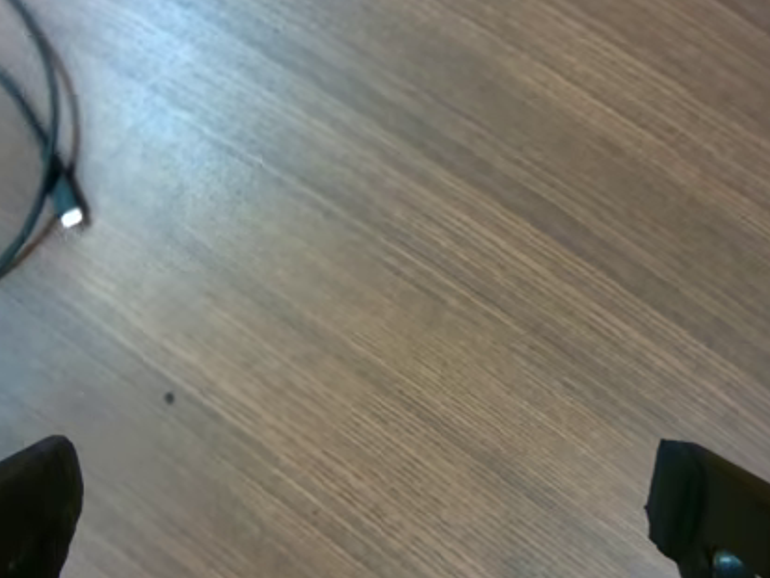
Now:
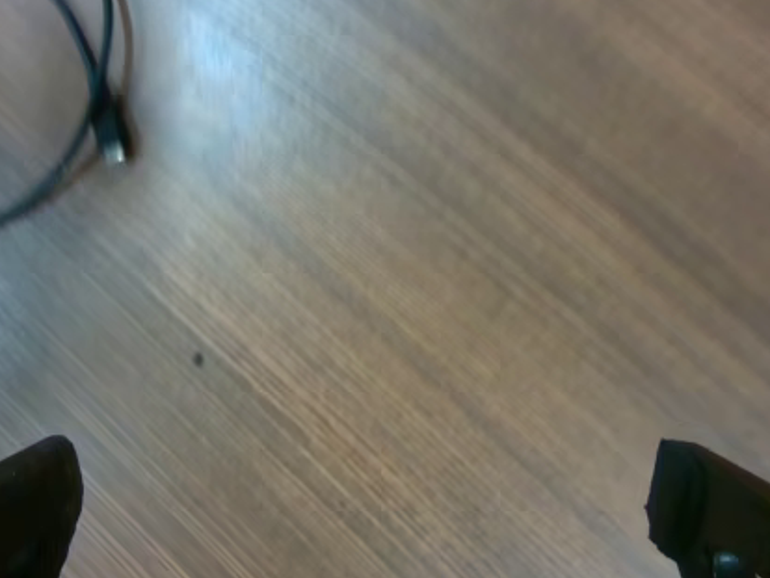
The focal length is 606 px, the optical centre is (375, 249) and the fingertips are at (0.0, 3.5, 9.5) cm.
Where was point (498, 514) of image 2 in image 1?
[455, 502]
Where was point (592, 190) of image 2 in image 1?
[506, 202]
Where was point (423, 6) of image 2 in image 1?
[338, 56]
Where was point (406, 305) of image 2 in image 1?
[353, 325]
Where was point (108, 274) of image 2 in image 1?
[78, 329]
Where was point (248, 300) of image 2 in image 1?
[209, 338]
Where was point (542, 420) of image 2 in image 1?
[486, 413]
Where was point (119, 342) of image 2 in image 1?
[95, 391]
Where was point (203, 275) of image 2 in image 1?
[166, 320]
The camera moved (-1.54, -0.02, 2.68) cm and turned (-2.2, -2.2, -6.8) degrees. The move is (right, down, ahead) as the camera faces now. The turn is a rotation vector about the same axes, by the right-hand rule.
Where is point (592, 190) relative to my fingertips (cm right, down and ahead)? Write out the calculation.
Same point in image 1: (506, 202)
Lens distortion: small
Without the rotation = (506, 202) rotated by (2.2, 2.2, 6.8) degrees = (537, 195)
Shift in x = 537 - 592 = -55 px
Pixels from centre = 537 - 375 = 162 px
Depth = (focal length * move right - pixels from centre * move ahead) / shift = (606 * (-1.54) - 162 * 2.68) / (-55) = (-933.24 - 434.16) / (-55) = -1367.4 / (-55) = 24.9 cm
Right of the camera = (x - centre x) * depth / focal length = (592 - 375) * 24.9 / 606 = 8.9 cm
Down from the camera = (y - centre y) * depth / focal length = (190 - 249) * 24.9 / 606 = -2.4 cm
Offset = (right, down, depth) - fingertips = (8.9, -2.4, 24.9) - (0.0, 3.5, 9.5) = (8.9, -5.9, 15.4) cm
Is that point where the fingertips would close? no
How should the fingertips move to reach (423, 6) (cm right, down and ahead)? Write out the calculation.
Same point in image 1: (338, 56)
Lens distortion: small
Without the rotation = (338, 56) rotated by (2.2, 2.2, 6.8) degrees = (386, 29)
Shift in x = 386 - 423 = -37 px
Pixels from centre = 386 - 375 = 11 px
Depth = (focal length * move right - pixels from centre * move ahead) / shift = (606 * (-1.54) - 11 * 2.68) / (-37) = (-933.24 - 29.48) / (-37) = -962.72 / (-37) = 26.0 cm
Right of the camera = (x - centre x) * depth / focal length = (423 - 375) * 26.0 / 606 = 2.1 cm
Down from the camera = (y - centre y) * depth / focal length = (6 - 249) * 26.0 / 606 = -10.4 cm
Offset = (right, down, depth) - fingertips = (2.1, -10.4, 26.0) - (0.0, 3.5, 9.5) = (2.1, -13.9, 16.5) cm
Is that point where the fingertips would close? no
